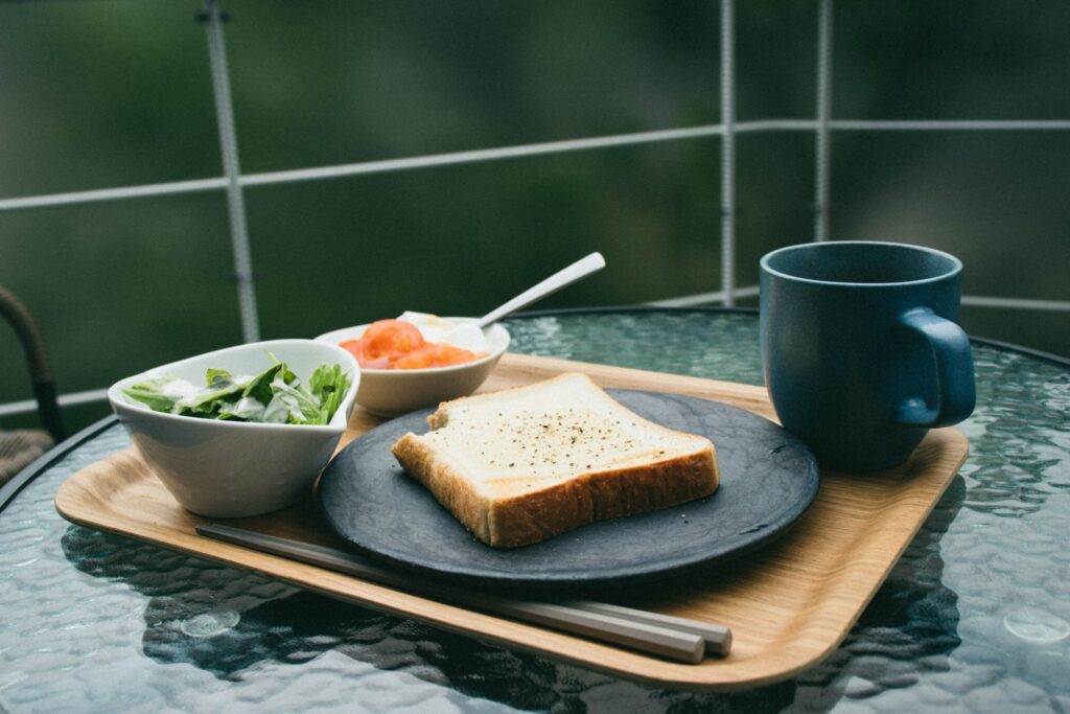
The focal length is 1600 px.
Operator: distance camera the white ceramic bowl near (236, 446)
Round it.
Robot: Along the camera's viewing axis, the white ceramic bowl near (236, 446) is 69 centimeters out.
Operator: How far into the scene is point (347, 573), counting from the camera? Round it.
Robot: From the lens, point (347, 573) is about 65 centimeters away.
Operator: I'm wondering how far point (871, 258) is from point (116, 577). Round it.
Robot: In the real scene, point (116, 577) and point (871, 258) are separated by 39 centimeters, point to point.
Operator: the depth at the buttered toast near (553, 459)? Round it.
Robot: The photo places the buttered toast near (553, 459) at a depth of 71 centimeters.
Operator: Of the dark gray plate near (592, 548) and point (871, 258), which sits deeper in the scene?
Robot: Between the dark gray plate near (592, 548) and point (871, 258), the more distant from the lens is point (871, 258).
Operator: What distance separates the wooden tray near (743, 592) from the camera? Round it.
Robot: The range from the camera to the wooden tray near (743, 592) is 63 centimeters.
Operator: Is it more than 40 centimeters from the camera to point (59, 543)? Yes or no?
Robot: Yes.
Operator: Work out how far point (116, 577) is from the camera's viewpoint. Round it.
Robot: The camera sees point (116, 577) at a depth of 69 centimeters.
